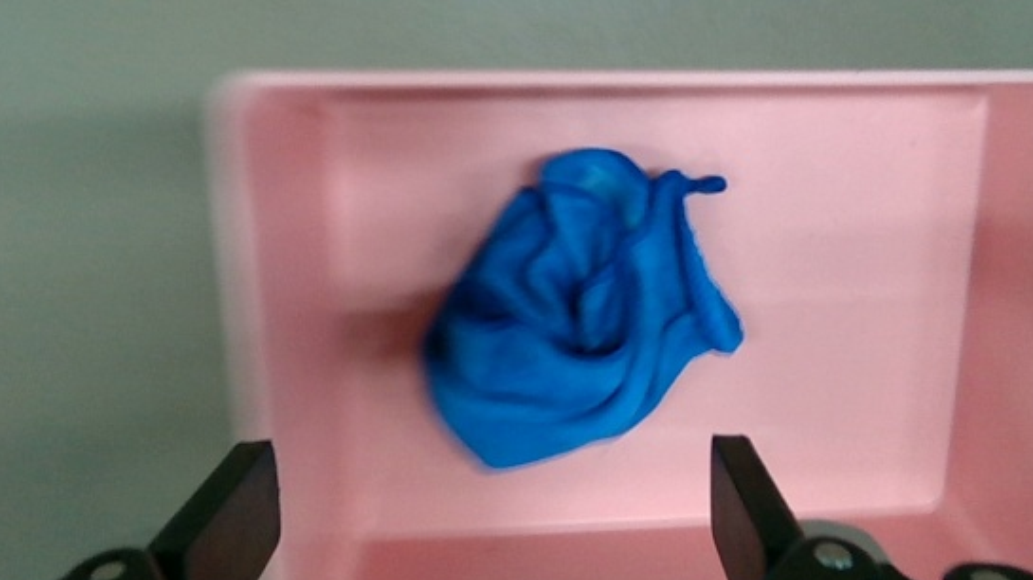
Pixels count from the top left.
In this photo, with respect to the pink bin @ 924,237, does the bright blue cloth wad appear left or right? left
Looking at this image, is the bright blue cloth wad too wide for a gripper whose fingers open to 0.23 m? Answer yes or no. no
